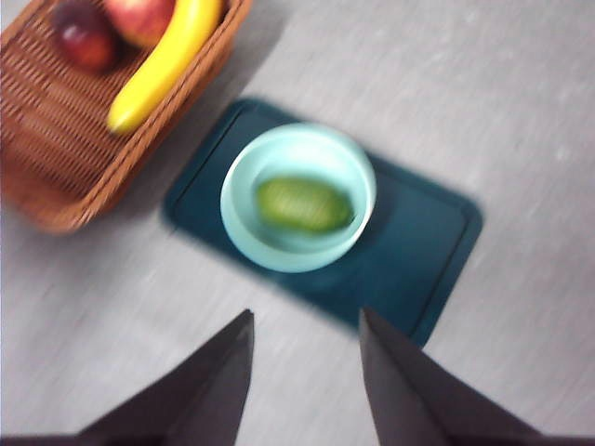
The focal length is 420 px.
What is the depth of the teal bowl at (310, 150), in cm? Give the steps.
Physical span ~ 11.9 cm
Edges: (232, 165), (361, 230)
Span in pixels = sqrt((361 - 232)**2 + (230 - 165)**2) = 144 px
Depth = focal length * physical span / span in pixels = 420 * 11.9 / 144 = 34.7 cm
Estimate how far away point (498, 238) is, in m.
0.37
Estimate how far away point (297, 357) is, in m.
0.35
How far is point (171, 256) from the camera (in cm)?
38.6
